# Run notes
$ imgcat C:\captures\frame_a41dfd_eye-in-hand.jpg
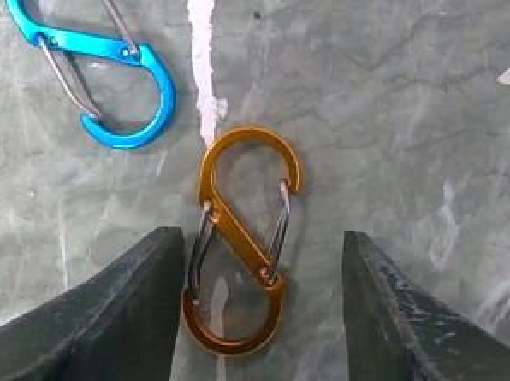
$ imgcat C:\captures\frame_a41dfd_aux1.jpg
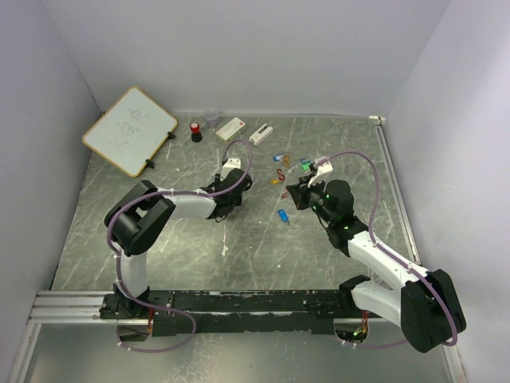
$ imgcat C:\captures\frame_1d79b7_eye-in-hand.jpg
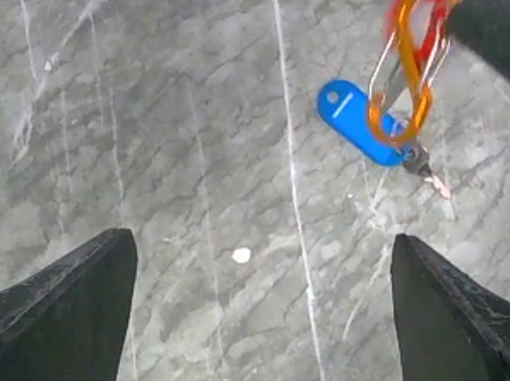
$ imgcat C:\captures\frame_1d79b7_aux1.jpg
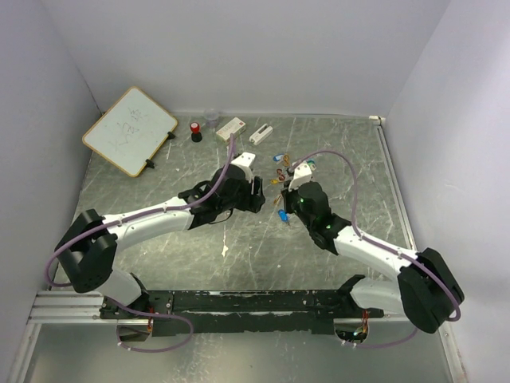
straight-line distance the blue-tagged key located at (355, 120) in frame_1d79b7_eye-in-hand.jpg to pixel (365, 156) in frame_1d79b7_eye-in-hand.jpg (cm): 1.7
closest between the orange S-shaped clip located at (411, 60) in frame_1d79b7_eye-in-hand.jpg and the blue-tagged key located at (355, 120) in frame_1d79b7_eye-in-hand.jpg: orange S-shaped clip
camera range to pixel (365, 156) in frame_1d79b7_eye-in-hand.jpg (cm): 30.1
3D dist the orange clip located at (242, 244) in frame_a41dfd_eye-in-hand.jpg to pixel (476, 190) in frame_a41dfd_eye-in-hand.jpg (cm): 5.5
